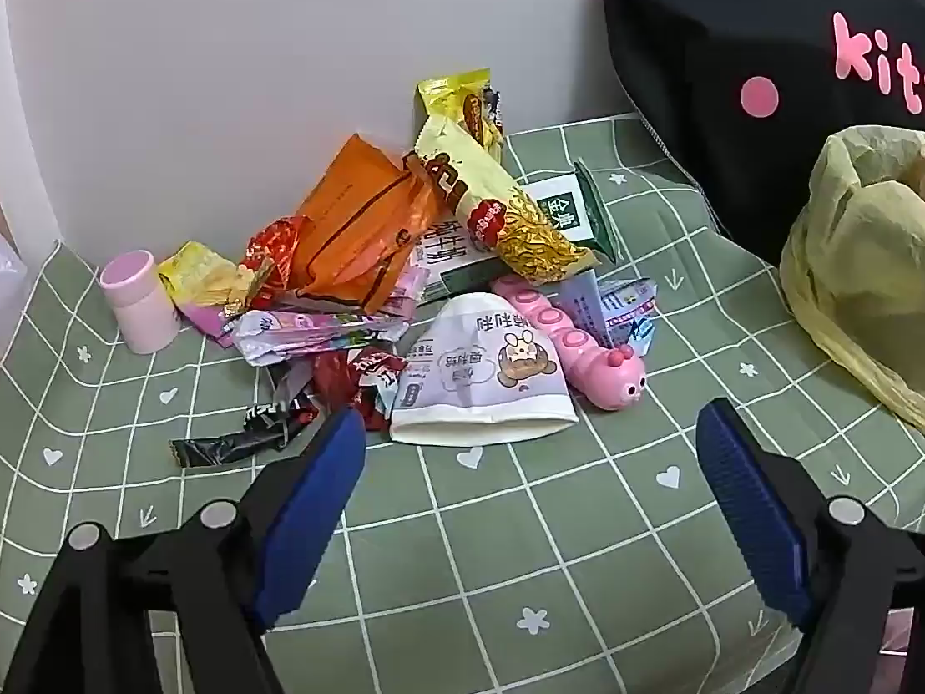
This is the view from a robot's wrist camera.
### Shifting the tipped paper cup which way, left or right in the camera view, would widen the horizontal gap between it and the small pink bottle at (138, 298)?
Right.

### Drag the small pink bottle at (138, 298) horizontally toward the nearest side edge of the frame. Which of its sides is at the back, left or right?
Right.

